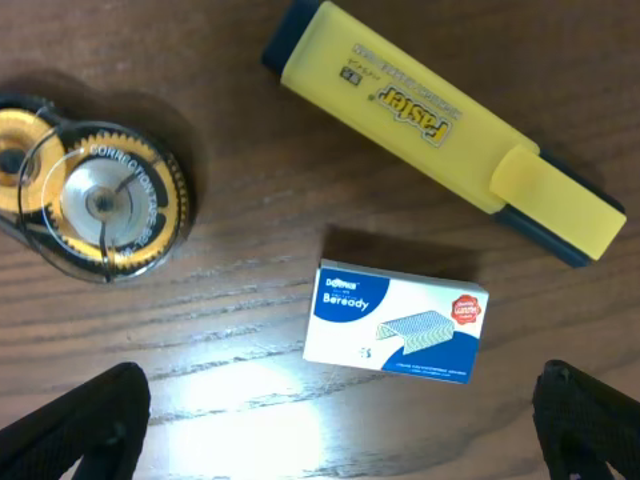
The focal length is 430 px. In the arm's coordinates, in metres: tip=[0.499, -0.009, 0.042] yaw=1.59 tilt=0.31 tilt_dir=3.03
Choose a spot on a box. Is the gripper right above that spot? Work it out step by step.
Box: at (395, 322)
Where the gripper would land: (331, 339)
Gap right in the image ≈ 0.019 m
Gap up in the image ≈ 0.006 m
Image right, in the arm's axes = (cos(yaw), sin(yaw)) = (cos(1.59), sin(1.59)) = (-0.019, 1.000)
Image up, in the arm's axes = (-sin(yaw), cos(yaw)) = (-1.000, -0.019)
Move = gap right · image right + gap up · image up = 0.019 · (-0.019, 1.000) + 0.006 · (-1.000, -0.019) = (-0.006, 0.019) m
Target = tip + move = (0.499, -0.009) + (-0.006, 0.019) = (0.493, 0.010) m
Distance to move = √((-0.006)² + 0.019²) = 0.01992 m
Lined up (within 0.02 m)? 0.01992 < 0.02, so yes
